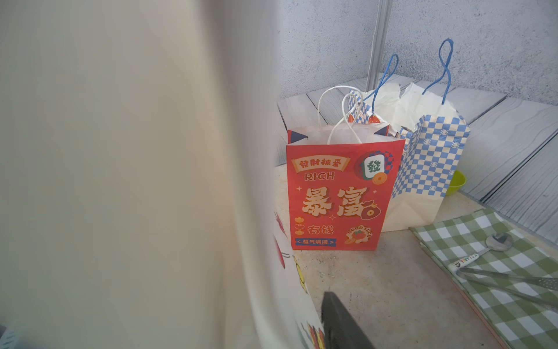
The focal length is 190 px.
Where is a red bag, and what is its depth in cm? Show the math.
Position in the image: (340, 177)
Endpoints: (345, 127), (345, 249)
Apparent span = 249 − 127 = 122 px
Physical span ≈ 26.5 cm
Distance = focal length × physical span ÷ apparent span = 190 × 26.5 ÷ 122 = 41.3 cm
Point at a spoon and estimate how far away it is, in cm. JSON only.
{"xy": [498, 241], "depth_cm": 42.5}
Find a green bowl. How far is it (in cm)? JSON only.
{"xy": [458, 182], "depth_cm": 54.7}
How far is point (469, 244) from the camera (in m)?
0.440
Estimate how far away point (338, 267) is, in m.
0.443
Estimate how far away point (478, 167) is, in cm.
54.0
